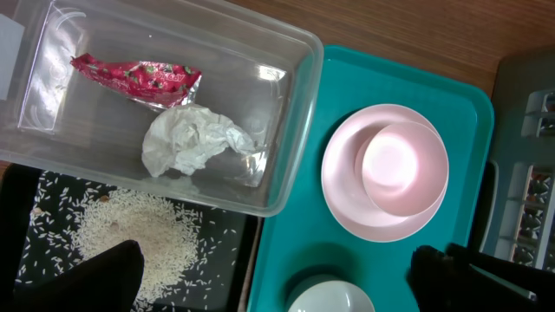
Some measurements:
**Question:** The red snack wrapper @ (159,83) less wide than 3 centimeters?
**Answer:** no

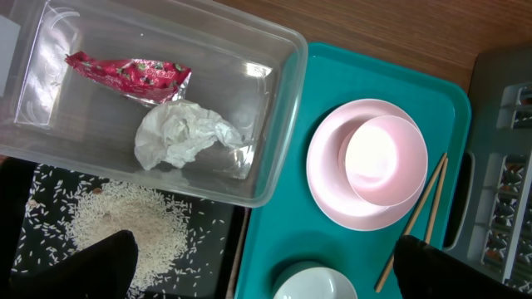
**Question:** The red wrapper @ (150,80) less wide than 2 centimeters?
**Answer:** no

